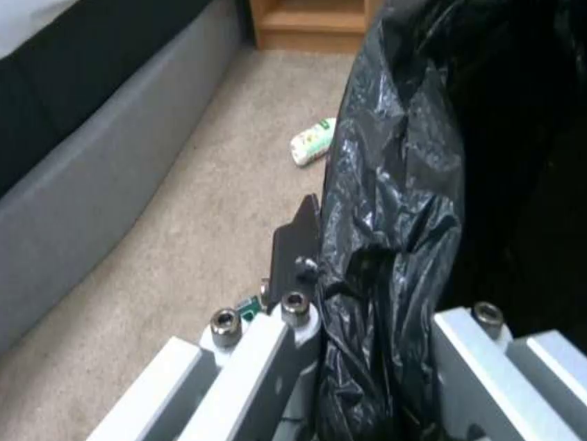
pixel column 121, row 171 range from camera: 664 millimeters
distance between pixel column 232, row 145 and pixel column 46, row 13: 400 millimeters
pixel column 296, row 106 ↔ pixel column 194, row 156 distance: 277 millimeters
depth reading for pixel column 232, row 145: 818 millimeters
